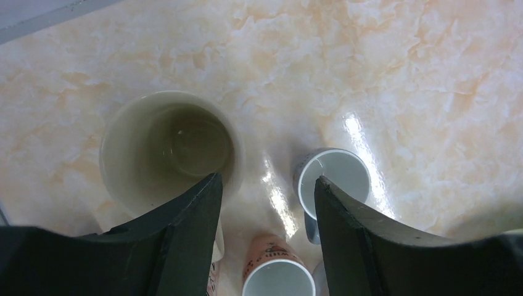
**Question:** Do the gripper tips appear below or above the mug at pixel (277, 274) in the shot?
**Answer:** above

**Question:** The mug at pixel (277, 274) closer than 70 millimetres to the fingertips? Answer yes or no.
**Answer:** no

